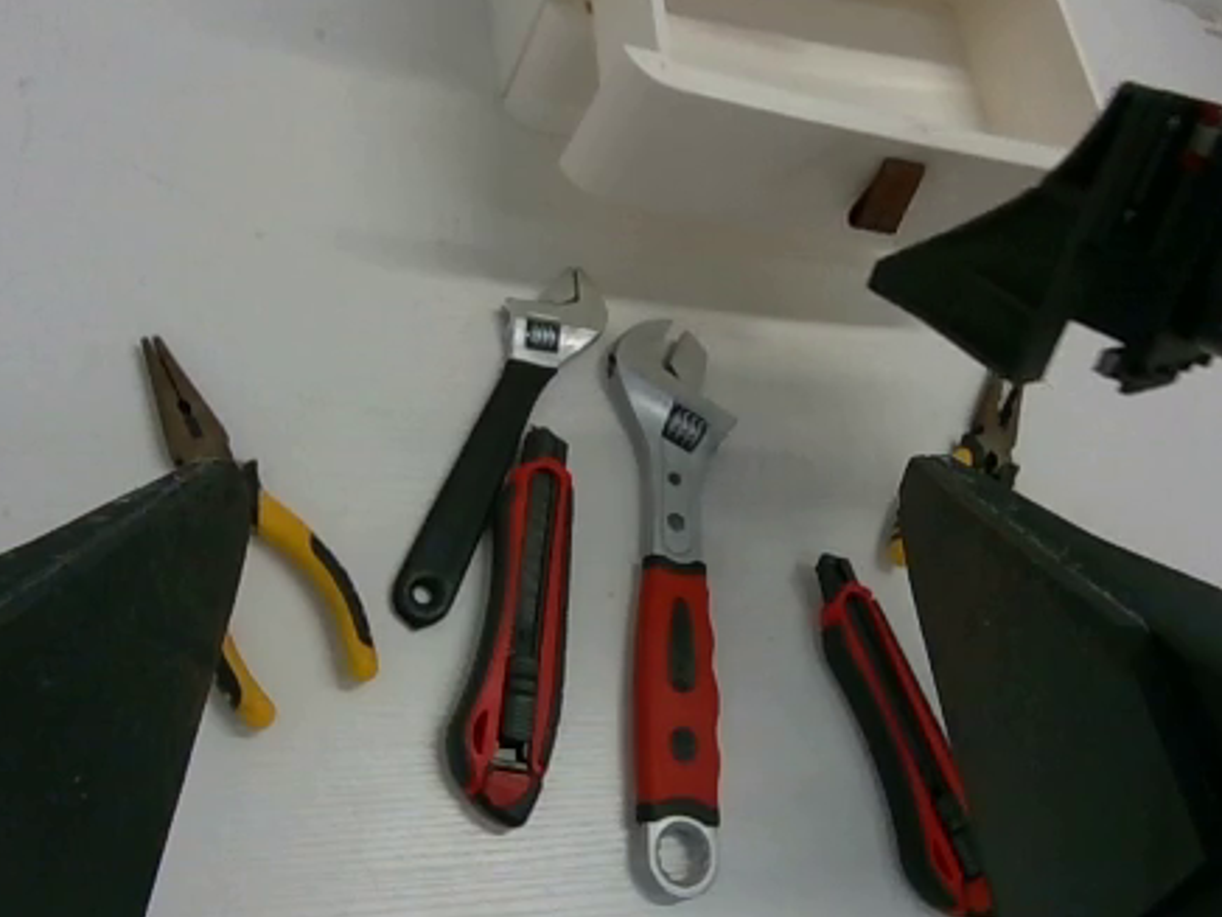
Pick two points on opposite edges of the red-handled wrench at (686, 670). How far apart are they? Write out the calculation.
True size ≈ 24.9 cm
Endpoints: (666, 320), (700, 891)
Size in pixels = √((700 - 666)² + (891 - 320)²) = 572 px
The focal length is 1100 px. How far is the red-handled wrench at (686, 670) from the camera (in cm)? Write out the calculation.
Depth = focal length × true size / size in pixels = 1100 × 24.9 / 572 = 47.9 cm
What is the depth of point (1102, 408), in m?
0.628
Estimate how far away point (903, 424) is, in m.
0.568
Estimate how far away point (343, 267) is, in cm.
49.3
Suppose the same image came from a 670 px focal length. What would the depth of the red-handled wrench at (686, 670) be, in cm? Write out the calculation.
Depth = focal length × true size / size in pixels = 670 × 24.9 / 572 = 29.2 cm
